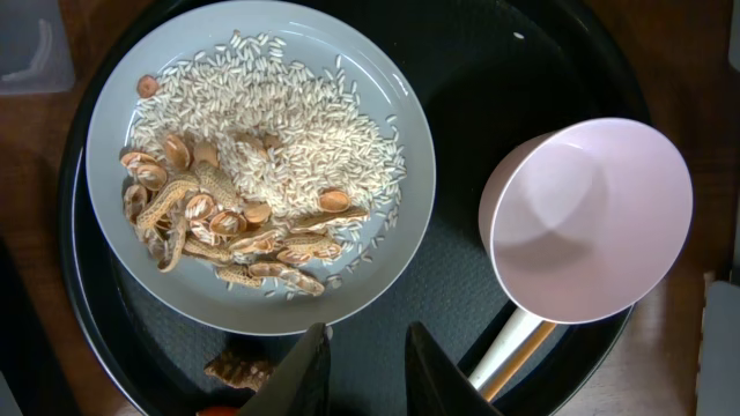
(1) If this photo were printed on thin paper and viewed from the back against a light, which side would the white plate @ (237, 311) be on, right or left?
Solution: right
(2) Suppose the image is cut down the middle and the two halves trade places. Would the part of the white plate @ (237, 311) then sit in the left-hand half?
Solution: no
